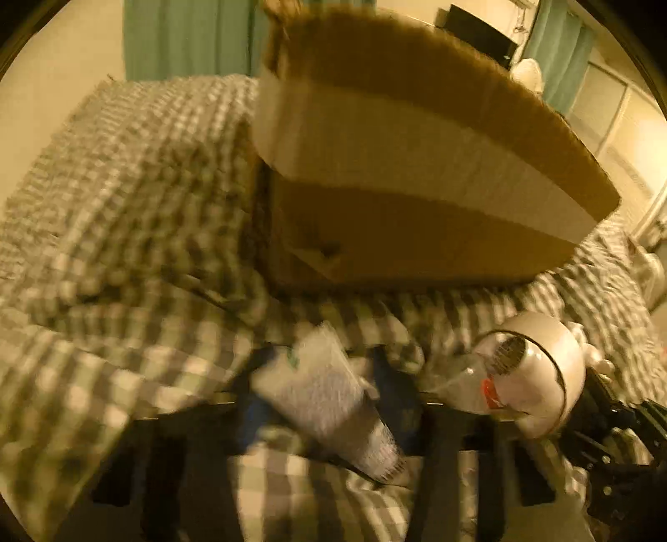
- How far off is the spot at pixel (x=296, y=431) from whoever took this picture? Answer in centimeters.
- 10.5 cm
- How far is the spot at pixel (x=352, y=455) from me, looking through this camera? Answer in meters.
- 0.099 m
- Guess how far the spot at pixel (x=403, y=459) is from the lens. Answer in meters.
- 0.101 m
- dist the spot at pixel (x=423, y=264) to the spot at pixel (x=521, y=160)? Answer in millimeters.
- 76 mm
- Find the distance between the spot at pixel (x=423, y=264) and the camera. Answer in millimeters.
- 131 mm
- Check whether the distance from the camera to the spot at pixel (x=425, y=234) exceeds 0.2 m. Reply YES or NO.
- NO
